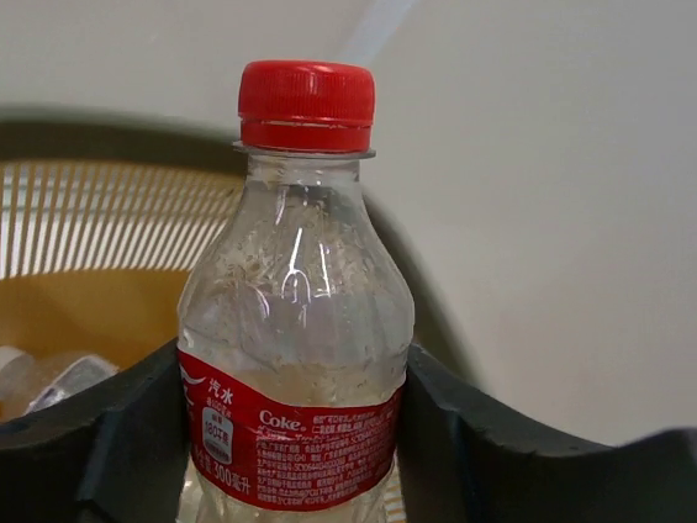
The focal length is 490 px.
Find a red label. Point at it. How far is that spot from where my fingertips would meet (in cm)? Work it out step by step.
Where the fingertips would meet: at (294, 342), depth: about 14.9 cm
Red label: at (275, 455), depth: about 9.9 cm
Ahead = object depth - fingertip depth = 9.9 - 14.9 = -5.0 cm
Right of the fingertips: about -0.2 cm
Down from the fingertips: about 1.7 cm
Straight-line distance = sqrt(ahead^2 + right^2 + down^2) = sqrt((-5.0)^2 + (-0.2)^2 + 1.7^2) = 5.3 cm
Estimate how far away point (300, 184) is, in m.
0.099
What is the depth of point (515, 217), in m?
0.431
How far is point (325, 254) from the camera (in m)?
0.099
